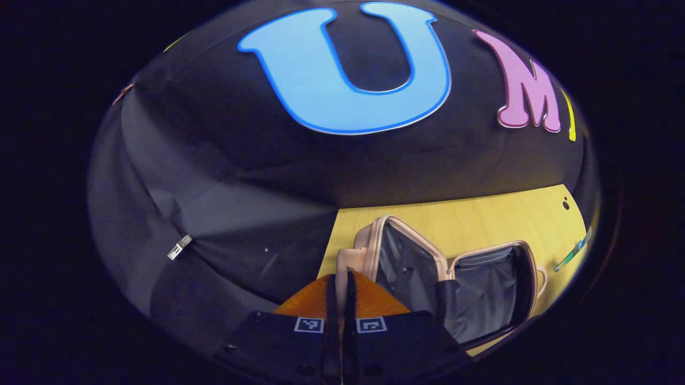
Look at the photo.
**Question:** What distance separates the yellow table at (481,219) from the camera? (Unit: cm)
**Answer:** 39.0 centimetres

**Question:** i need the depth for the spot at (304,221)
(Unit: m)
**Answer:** 0.578 metres

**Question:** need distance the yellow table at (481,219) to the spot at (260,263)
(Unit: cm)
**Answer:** 76.3 centimetres

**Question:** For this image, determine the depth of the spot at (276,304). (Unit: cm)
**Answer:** 52.0 centimetres

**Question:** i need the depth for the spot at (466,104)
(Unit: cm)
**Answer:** 19.4 centimetres

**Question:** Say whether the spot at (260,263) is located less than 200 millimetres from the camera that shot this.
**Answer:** Nope

